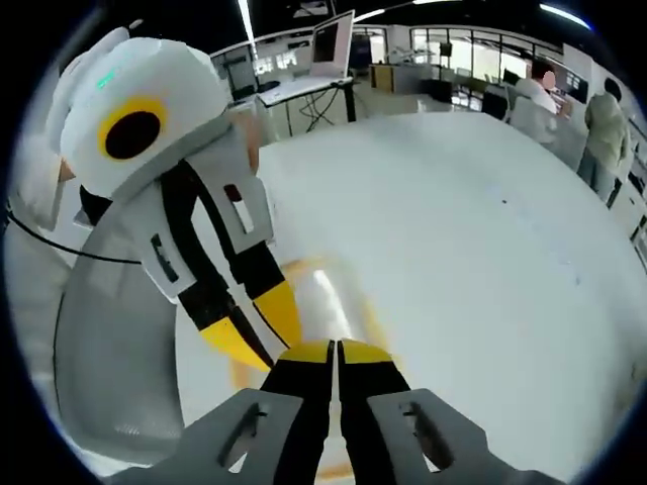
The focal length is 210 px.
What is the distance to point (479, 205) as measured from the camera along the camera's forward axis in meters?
0.308

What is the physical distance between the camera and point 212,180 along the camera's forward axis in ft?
0.292

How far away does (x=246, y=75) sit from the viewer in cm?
340.1

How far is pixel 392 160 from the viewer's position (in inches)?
16.72

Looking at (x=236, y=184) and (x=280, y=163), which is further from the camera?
(x=280, y=163)

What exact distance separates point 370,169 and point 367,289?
0.874ft

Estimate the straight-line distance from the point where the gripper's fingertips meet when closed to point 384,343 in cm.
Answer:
9.9

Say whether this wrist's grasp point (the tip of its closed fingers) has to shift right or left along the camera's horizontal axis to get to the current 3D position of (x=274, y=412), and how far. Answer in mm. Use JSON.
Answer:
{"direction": "left", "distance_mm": 28}

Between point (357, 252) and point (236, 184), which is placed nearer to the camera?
point (236, 184)

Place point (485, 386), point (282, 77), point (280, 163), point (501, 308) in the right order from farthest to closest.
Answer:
point (282, 77), point (280, 163), point (501, 308), point (485, 386)

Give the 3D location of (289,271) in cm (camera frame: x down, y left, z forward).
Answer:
(3.4, 5.5, 27.8)

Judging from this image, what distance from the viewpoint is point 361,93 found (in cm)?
382.9

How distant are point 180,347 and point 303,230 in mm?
258

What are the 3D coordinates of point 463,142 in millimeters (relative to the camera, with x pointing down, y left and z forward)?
(-291, -372, 470)

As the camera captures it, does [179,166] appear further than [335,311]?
No

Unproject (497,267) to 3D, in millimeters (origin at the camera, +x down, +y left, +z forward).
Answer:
(30, -230, 231)

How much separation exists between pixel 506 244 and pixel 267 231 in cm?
33.7

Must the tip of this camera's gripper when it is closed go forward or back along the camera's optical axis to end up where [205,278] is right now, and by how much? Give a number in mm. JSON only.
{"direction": "back", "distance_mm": 28}

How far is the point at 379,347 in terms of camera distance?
0.659 feet

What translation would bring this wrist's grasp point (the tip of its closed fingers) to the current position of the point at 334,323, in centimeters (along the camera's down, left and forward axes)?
(3.1, 0.9, 9.8)

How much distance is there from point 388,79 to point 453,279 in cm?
520.3

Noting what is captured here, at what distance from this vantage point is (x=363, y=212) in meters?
0.330

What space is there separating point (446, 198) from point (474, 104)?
15.004ft

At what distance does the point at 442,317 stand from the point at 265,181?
418 mm

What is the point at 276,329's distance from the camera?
0.373ft

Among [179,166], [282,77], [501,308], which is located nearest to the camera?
[179,166]

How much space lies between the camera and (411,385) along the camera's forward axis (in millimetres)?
169
